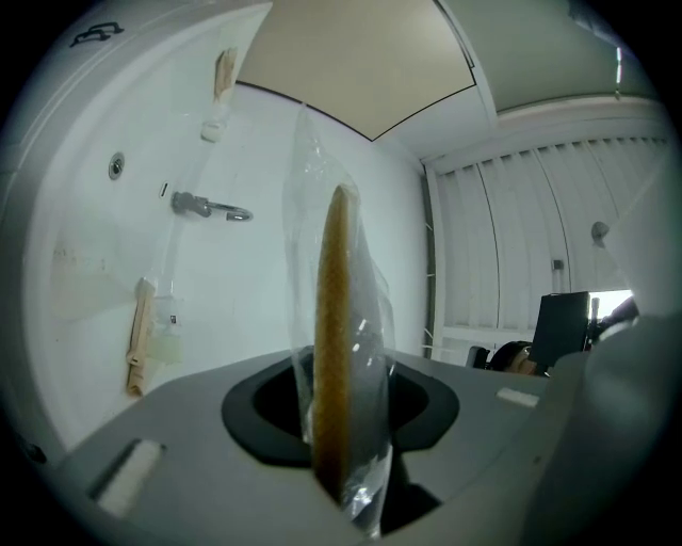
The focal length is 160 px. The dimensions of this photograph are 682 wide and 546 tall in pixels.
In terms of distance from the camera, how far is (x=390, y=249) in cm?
111.9

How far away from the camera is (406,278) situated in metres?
1.245

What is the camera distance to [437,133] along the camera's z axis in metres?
1.158

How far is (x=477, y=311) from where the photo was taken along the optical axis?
48.17 inches

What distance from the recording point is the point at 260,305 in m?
0.553

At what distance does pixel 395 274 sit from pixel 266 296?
893 millimetres

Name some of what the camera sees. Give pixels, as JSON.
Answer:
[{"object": "crinkled bag", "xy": [369, 319]}, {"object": "tap", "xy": [208, 206]}]

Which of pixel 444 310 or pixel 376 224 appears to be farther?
pixel 444 310

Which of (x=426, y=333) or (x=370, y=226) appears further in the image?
(x=426, y=333)

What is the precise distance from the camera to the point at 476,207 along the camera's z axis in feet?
4.317

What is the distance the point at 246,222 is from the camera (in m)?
0.532

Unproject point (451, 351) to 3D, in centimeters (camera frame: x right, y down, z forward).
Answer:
(104.7, 77.3, 126.2)

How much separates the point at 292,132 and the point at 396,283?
1.147 metres

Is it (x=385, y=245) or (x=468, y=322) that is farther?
(x=468, y=322)

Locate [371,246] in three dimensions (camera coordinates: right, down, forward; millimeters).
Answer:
(186, -146, 977)

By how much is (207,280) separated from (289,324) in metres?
0.346

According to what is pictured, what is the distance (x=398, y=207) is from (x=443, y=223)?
29.68 inches

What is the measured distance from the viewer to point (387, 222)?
1.116m
